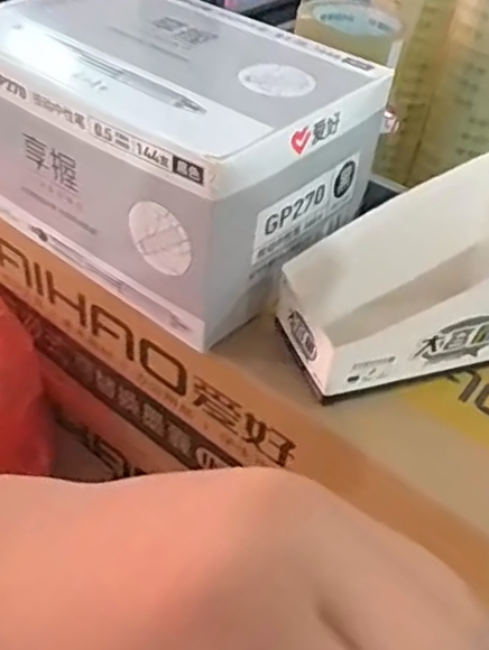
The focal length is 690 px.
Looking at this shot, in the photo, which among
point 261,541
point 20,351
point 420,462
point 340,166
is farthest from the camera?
point 20,351

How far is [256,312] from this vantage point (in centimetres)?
39.8

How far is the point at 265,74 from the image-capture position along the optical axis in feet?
1.19

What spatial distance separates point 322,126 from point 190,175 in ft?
0.27

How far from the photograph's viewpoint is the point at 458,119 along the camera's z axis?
1.925 feet

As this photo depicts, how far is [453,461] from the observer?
1.106 feet

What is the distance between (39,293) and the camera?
1.539 ft

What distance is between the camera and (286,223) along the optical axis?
367mm

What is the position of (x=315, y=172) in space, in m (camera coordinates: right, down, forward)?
(0.038, -0.082, 0.365)

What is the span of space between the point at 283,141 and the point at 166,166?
58 millimetres

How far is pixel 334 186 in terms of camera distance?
39.3 cm

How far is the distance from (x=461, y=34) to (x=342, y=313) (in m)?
0.30

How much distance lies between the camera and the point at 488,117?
1.888ft

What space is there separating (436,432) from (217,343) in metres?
0.12

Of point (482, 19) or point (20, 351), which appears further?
point (482, 19)

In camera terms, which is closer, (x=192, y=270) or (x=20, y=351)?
(x=192, y=270)

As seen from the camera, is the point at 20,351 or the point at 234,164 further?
the point at 20,351

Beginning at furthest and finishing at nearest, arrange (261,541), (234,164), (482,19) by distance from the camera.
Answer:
1. (482,19)
2. (234,164)
3. (261,541)

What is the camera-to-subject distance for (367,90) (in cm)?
37.1

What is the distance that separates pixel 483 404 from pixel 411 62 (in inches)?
16.10

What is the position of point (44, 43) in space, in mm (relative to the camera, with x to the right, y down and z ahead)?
(-106, -149, 354)

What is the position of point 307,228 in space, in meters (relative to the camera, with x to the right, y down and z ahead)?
(0.036, -0.055, 0.389)

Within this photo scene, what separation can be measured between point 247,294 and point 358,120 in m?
0.11
